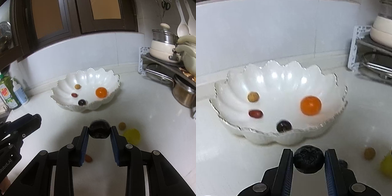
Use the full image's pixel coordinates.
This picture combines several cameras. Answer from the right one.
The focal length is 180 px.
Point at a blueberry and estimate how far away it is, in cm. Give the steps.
Location: (308, 160)
Endpoints: (309, 144), (309, 174)
Size in the image = 174 - 144 = 30 px
Actual size ~ 2.1 cm
Distance = focal length * actual size / size in the image = 180 * 2.1 / 30 = 12.6 cm
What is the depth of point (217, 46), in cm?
39.6
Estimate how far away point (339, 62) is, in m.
0.641
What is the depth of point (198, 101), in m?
0.419
